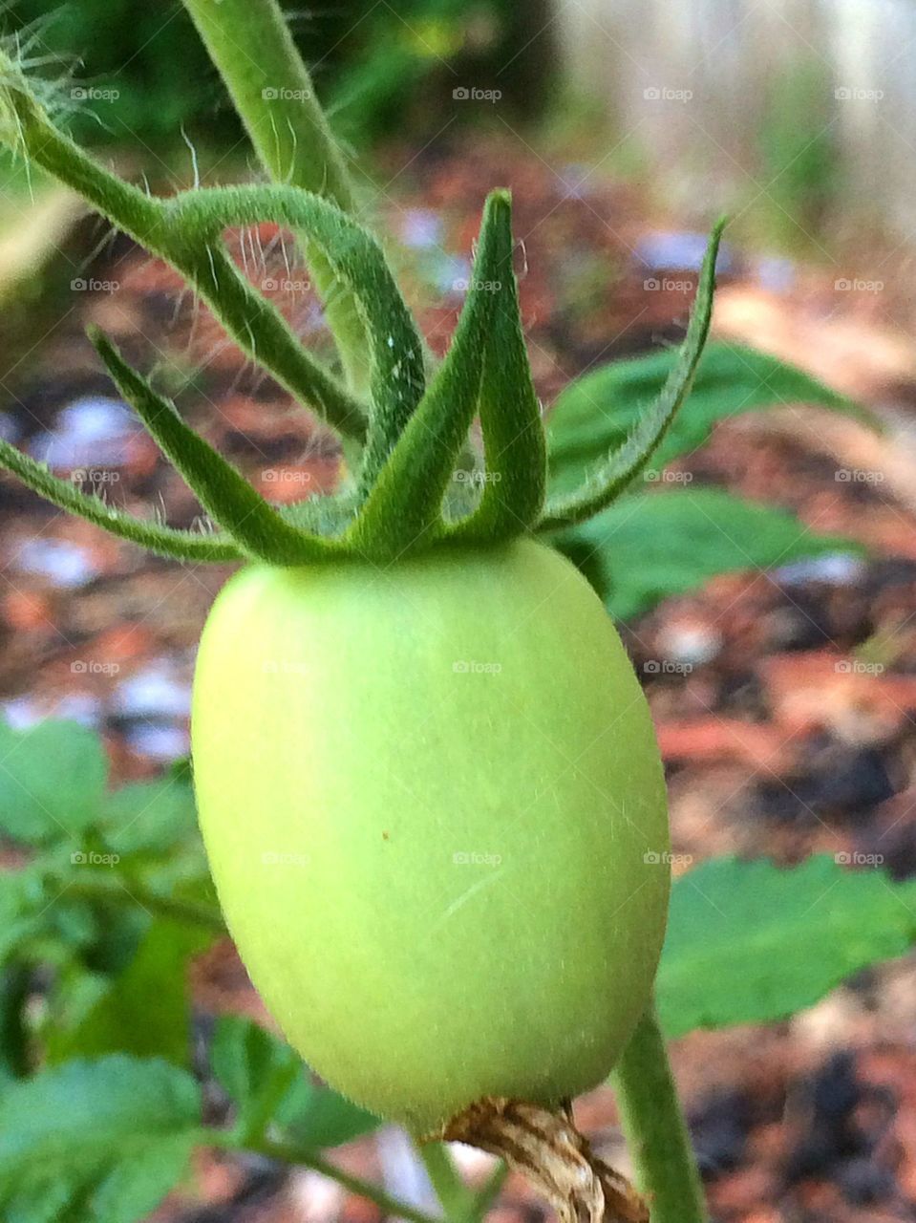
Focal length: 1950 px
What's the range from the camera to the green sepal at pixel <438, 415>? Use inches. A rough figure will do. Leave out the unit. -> 6
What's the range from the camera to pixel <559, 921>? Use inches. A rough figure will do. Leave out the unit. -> 6
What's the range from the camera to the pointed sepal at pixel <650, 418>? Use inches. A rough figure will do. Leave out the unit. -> 7
